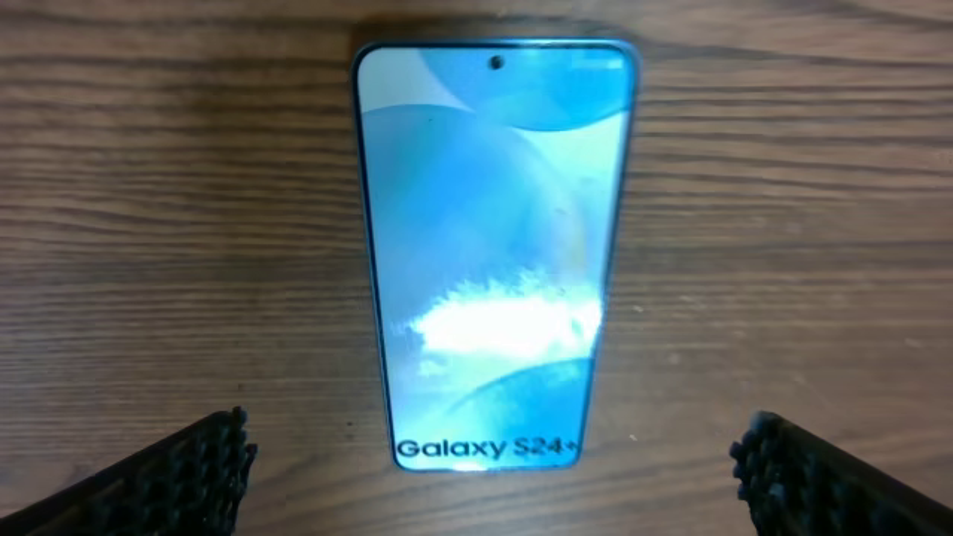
my fingertips and the phone @ (x=495, y=118): how far apart?

8.0 cm

